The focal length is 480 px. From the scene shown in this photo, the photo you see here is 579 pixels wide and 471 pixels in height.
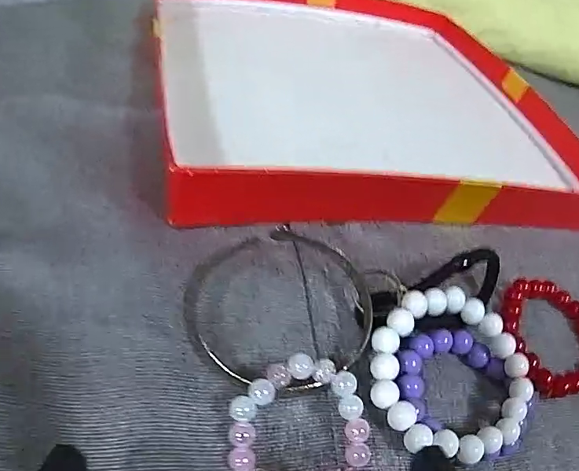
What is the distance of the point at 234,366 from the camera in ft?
0.506

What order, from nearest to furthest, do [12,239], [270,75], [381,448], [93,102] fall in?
[381,448] → [12,239] → [93,102] → [270,75]

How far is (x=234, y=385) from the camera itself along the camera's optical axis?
0.490ft

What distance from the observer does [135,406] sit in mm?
136

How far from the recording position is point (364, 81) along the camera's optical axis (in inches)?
12.39

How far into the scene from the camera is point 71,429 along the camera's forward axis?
0.126 meters

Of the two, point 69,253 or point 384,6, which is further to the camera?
point 384,6

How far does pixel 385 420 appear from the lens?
0.502 ft

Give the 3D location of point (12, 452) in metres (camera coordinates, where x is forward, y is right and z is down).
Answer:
(0.116, -0.083, 0.062)

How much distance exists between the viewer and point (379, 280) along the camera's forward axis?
7.64 inches

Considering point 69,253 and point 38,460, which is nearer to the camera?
point 38,460

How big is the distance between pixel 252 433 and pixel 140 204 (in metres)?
0.109

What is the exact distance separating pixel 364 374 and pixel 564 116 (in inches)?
15.57

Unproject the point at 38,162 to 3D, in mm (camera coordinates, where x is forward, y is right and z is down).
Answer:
(205, -116, -39)

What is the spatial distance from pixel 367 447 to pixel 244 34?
0.298 meters

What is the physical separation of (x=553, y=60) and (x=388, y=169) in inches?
15.06

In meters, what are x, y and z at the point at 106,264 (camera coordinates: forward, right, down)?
(0.170, -0.068, 0.009)

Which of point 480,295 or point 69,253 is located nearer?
point 69,253

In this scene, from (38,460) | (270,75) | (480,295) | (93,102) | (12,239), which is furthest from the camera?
(270,75)

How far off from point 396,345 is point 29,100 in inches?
9.15

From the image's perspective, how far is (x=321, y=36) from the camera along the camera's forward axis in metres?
0.359

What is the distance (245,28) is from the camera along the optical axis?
34.4 cm

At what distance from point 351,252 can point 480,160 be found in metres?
0.130
